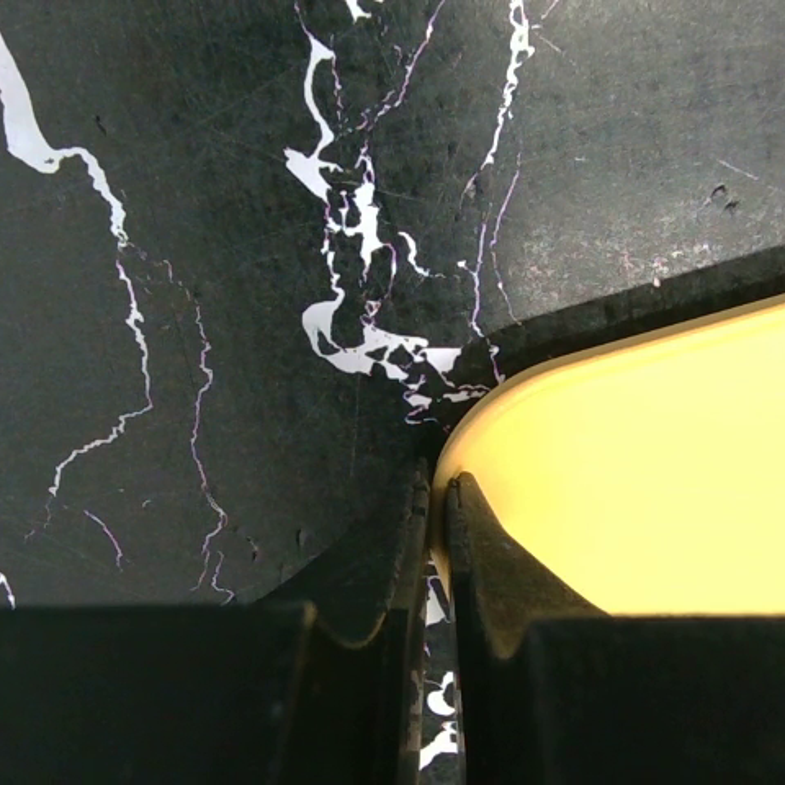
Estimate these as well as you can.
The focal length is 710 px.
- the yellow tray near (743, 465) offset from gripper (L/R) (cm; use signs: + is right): 7
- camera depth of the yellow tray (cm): 15
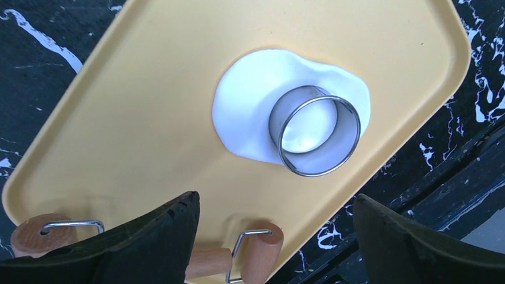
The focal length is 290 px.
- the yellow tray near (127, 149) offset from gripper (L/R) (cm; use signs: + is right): -10
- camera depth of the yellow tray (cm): 20
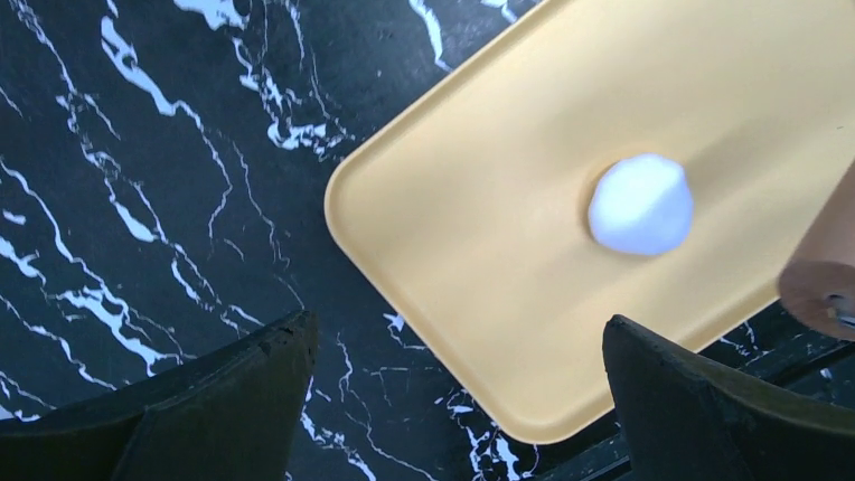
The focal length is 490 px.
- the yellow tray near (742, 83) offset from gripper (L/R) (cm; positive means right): 15
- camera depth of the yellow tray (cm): 26
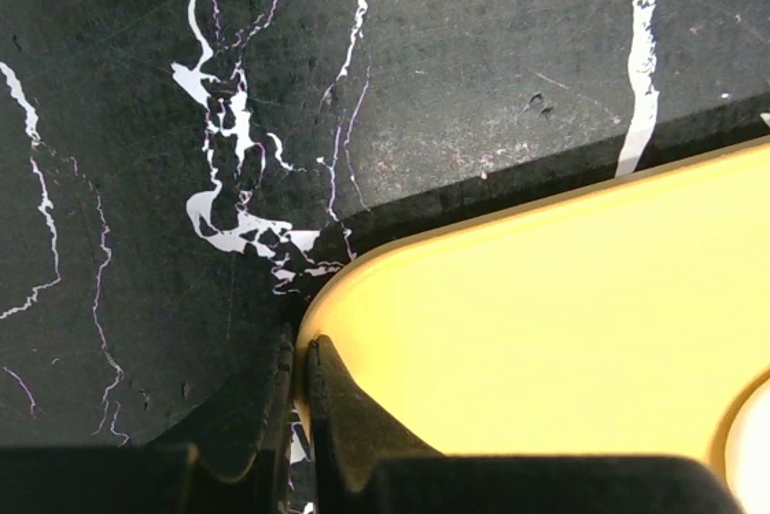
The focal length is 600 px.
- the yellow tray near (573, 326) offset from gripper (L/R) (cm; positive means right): 7
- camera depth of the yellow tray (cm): 15
